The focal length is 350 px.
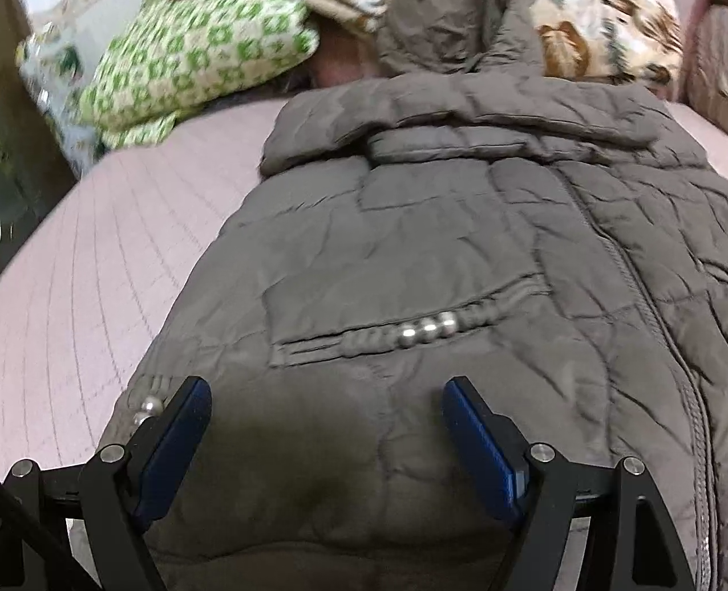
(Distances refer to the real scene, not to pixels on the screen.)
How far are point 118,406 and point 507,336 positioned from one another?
0.18m

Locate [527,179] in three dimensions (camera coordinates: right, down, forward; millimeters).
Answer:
(124, -85, 232)

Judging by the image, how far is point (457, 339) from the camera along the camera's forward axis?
151mm

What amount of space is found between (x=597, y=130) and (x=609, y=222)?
0.12m

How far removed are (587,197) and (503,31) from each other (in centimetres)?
38.0

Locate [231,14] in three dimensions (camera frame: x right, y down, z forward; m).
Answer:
(-0.202, -0.457, 0.403)

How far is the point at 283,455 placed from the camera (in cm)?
11.6

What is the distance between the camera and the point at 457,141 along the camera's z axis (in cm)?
24.8

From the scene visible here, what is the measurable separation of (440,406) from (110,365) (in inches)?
8.22

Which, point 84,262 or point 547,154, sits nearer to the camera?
point 547,154

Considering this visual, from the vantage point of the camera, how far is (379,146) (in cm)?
25.5

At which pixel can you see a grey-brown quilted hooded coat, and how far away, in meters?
(444, 258), 0.181 meters

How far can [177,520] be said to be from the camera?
96mm

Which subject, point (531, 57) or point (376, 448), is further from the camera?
point (531, 57)

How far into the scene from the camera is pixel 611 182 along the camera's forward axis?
0.22m

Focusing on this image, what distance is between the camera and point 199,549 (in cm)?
8.8

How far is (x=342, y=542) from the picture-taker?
3.68 inches

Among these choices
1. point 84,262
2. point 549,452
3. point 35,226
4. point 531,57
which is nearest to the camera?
point 549,452
